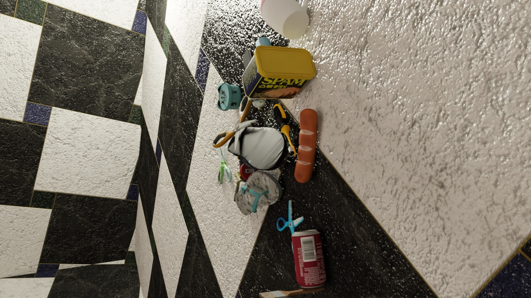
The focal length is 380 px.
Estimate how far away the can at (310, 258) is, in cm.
81.7
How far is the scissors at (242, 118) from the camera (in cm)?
107.8
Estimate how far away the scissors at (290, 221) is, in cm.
93.7
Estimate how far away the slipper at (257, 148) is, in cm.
98.9
